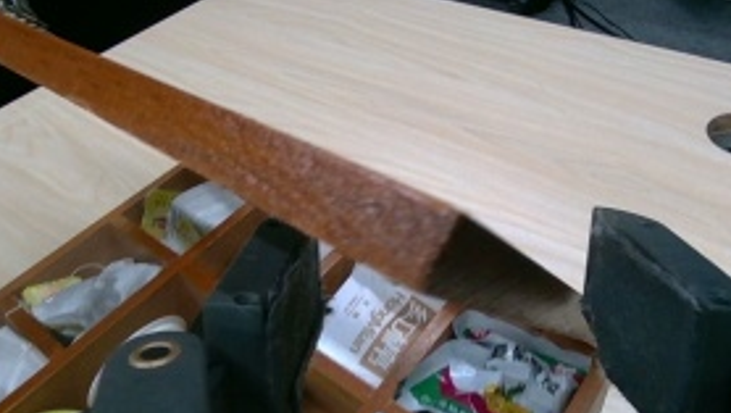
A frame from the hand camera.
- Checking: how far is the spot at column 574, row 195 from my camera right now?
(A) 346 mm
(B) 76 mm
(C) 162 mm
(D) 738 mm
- (A) 346 mm
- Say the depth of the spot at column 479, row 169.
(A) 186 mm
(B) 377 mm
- (B) 377 mm
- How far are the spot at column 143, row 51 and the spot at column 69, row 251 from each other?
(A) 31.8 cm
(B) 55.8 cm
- (A) 31.8 cm
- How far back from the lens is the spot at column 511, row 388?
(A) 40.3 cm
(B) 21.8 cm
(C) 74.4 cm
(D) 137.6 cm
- (B) 21.8 cm
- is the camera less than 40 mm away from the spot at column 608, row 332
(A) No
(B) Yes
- (A) No
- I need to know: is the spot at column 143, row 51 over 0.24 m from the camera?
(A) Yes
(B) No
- (A) Yes
